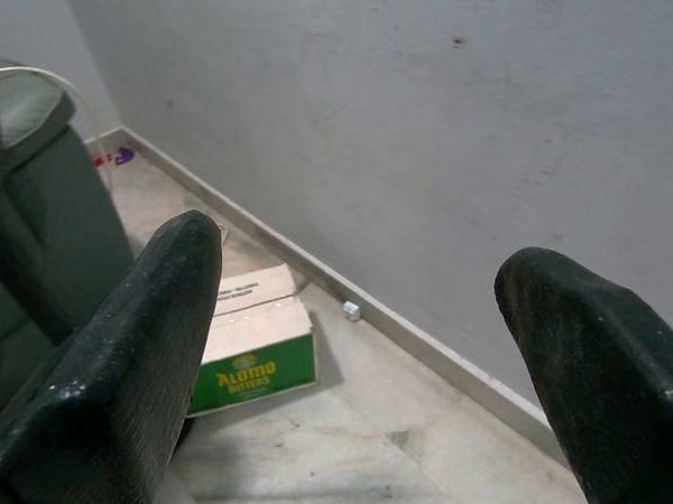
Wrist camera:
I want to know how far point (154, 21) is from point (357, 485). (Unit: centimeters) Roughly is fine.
That's roughly 106 cm.
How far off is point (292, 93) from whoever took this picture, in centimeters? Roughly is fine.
It's roughly 80 cm from the lens.
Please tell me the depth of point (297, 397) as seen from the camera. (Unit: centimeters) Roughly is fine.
Close to 92 cm.
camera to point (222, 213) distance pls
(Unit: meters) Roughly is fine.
About 1.32 m.
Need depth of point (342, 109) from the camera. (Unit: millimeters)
I'd say 723 mm.
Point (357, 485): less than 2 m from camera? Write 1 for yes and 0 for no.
1
